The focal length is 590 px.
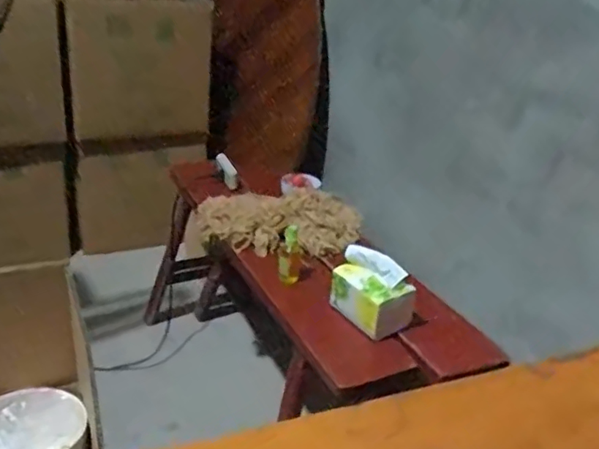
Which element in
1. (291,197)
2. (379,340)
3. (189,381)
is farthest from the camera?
(189,381)

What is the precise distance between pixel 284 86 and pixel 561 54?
2.121 ft

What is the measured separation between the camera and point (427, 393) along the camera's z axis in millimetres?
630

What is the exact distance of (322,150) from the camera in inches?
71.68

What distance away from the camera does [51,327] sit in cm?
91.2

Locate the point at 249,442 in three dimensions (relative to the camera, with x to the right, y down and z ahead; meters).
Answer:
(-0.047, 0.204, 0.548)

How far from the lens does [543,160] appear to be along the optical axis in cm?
119.0

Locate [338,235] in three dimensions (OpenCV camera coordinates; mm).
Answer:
(90, 25, 1366)

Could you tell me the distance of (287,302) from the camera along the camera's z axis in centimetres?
120.2

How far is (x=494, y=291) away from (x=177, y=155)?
2.967ft

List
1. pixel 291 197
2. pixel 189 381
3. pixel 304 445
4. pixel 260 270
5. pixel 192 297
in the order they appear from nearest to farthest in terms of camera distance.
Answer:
pixel 304 445 < pixel 260 270 < pixel 291 197 < pixel 189 381 < pixel 192 297

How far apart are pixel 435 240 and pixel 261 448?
1.008 meters

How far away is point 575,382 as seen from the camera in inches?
26.32

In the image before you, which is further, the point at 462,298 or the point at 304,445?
the point at 462,298

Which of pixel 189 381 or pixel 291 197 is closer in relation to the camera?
pixel 291 197

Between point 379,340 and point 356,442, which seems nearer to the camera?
point 356,442

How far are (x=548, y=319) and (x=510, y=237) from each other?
201 mm

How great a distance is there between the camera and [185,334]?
1743 millimetres

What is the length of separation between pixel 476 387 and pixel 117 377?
4.162 ft

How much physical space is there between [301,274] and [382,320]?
0.214 m

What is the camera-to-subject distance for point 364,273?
3.532ft

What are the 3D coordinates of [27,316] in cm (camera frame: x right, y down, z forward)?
(-42.2, 14.2, 89.4)

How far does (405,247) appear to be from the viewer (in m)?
1.552
